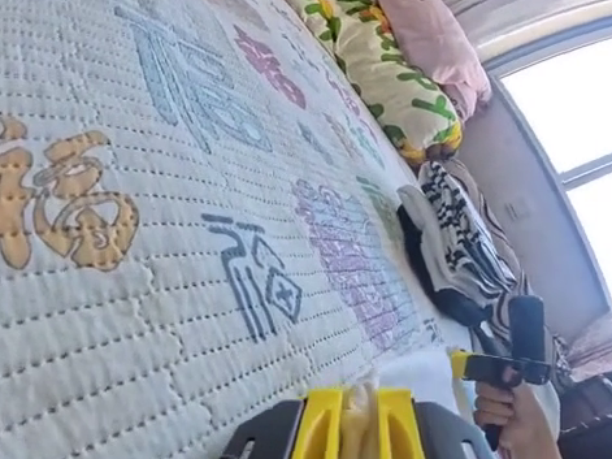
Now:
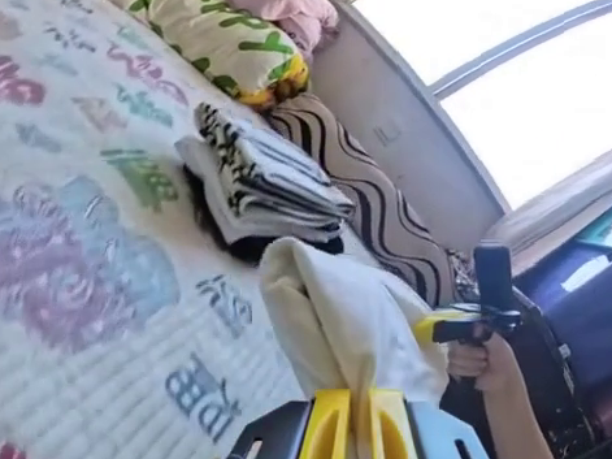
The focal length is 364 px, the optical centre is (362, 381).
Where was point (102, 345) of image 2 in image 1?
[391, 351]
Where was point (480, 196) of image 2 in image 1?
[590, 288]
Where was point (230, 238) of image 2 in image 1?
[437, 287]
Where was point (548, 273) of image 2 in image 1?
out of view
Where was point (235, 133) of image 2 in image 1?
[463, 199]
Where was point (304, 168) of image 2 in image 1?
[489, 240]
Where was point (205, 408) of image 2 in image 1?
hidden
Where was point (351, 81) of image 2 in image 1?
[494, 156]
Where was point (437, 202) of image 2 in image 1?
[550, 286]
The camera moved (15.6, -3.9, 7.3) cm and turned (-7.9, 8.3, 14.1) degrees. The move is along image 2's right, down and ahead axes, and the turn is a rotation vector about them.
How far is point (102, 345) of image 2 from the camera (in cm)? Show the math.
Same point in image 1: (391, 351)
Lens distortion: too large to triangulate
Depth by eye ~ 22.1 cm
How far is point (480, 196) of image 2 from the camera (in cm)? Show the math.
Same point in image 1: (590, 288)
Lens distortion: too large to triangulate
Depth by eye ~ 138.7 cm
